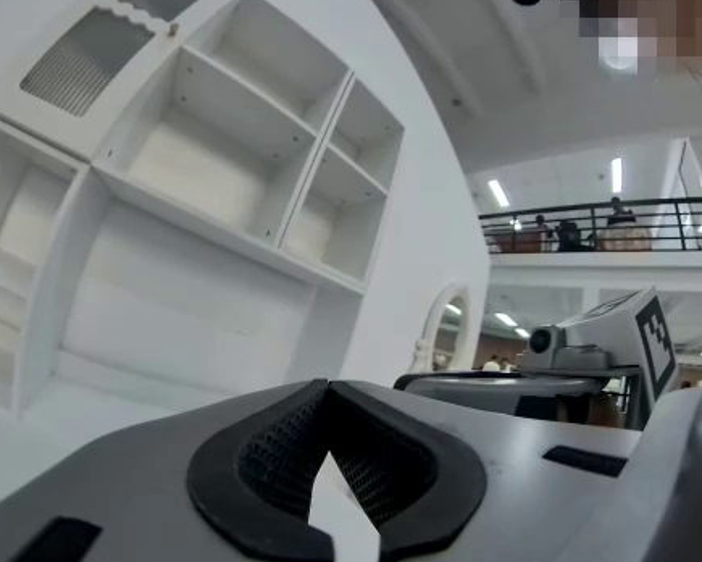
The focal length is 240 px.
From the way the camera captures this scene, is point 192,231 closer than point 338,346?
Yes

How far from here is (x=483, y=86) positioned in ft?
11.233

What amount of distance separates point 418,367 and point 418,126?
4.470 ft

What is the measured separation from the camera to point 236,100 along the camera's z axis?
46.2 cm

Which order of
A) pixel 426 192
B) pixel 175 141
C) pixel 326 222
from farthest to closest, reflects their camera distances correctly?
pixel 426 192, pixel 326 222, pixel 175 141

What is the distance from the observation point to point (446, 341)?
1.570 m

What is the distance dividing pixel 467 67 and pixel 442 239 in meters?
4.145

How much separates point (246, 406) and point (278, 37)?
91.4 centimetres

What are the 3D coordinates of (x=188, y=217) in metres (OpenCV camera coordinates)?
(-0.328, -0.127, 0.417)

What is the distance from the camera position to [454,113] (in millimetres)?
4049

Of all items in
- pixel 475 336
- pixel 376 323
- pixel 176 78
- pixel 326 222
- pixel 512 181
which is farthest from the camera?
pixel 512 181

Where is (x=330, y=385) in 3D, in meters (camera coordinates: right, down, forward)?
(-0.009, 0.048, 0.107)

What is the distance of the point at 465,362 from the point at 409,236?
44.38 inches

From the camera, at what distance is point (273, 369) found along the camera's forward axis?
2.534 ft

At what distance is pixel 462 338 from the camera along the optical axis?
1.653 meters

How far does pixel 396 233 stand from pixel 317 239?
17.53 inches

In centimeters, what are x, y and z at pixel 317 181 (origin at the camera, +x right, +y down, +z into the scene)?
(-10.8, -32.9, 76.0)

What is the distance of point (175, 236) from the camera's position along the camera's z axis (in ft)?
1.796

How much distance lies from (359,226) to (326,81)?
0.515 meters

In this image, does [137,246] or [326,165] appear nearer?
[137,246]

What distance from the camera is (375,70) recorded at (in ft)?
3.300

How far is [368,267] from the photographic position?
696 mm

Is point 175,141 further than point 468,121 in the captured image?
No
